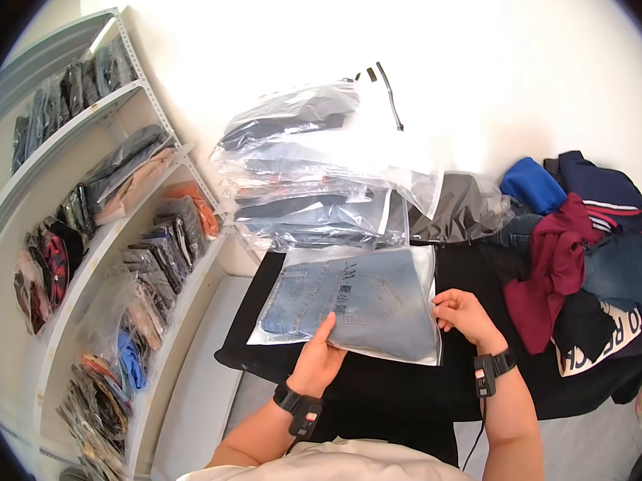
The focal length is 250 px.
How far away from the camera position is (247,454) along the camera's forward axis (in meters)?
0.256

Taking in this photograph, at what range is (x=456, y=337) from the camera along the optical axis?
44.3 centimetres

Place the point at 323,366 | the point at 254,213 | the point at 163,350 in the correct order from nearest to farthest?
1. the point at 323,366
2. the point at 254,213
3. the point at 163,350

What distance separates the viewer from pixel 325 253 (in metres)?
0.587

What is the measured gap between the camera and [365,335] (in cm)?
39.1

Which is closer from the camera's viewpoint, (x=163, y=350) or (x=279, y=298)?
(x=279, y=298)

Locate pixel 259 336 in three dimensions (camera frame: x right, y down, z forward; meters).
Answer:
(-0.121, 0.184, 0.441)

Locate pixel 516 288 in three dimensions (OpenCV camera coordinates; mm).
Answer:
(407, 97, 389)

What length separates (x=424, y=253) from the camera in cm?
51.2

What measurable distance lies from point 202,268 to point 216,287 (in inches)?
24.65

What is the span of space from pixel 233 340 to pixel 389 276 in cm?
37.1

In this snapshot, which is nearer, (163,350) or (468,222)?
(468,222)

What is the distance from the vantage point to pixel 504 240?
42.2 cm

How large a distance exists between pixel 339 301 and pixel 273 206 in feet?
0.822

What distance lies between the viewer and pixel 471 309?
348 millimetres

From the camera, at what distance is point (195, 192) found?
0.952 meters

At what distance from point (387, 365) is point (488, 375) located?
215mm

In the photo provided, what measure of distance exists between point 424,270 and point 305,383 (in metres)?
0.318

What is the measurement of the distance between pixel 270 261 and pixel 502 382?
22.86 inches

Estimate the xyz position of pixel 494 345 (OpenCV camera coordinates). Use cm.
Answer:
(27.5, 16.6, 29.6)

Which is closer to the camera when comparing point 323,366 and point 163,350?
point 323,366

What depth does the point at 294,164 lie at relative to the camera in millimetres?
455

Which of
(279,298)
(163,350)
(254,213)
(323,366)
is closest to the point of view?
(323,366)
